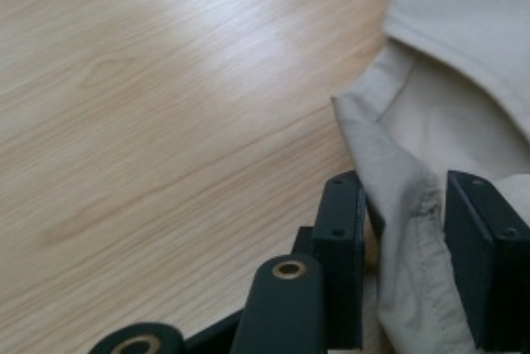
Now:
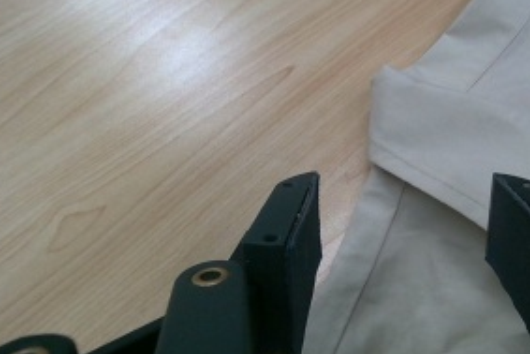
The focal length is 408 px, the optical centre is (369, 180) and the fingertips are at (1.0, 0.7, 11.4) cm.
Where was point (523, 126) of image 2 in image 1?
out of view
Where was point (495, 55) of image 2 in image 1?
out of view
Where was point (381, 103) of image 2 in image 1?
out of view
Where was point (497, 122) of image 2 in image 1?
out of view
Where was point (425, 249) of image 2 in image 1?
[424, 118]
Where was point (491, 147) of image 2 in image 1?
[502, 18]
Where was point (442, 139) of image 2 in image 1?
[456, 12]
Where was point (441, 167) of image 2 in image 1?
[450, 34]
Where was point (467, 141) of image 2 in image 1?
[480, 13]
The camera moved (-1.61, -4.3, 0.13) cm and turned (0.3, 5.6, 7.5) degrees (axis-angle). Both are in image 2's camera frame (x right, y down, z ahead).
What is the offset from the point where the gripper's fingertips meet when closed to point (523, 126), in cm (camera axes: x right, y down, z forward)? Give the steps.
In image 1: out of view, so can't triangulate
Estimated depth ~ 12.8 cm
Right of the camera = (x - centre x) * depth / focal length = (523 - 369) * 12.8 / 408 = 4.8 cm
Down from the camera = (y - centre y) * depth / focal length = (126 - 180) * 12.8 / 408 = -1.7 cm
Offset = (right, down, depth) - fingertips = (4.8, -1.7, 12.8) - (1.0, 0.7, 11.4) = (3.8, -2.4, 1.4) cm
Between the fingers? no
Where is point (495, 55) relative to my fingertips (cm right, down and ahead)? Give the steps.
In image 1: out of view, so can't triangulate
Estimated depth ~ 16.9 cm
Right of the camera = (x - centre x) * depth / focal length = (495 - 369) * 16.9 / 408 = 5.2 cm
Down from the camera = (y - centre y) * depth / focal length = (55 - 180) * 16.9 / 408 = -5.2 cm
Offset = (right, down, depth) - fingertips = (5.2, -5.2, 16.9) - (1.0, 0.7, 11.4) = (4.2, -5.9, 5.5) cm
Between the fingers? no
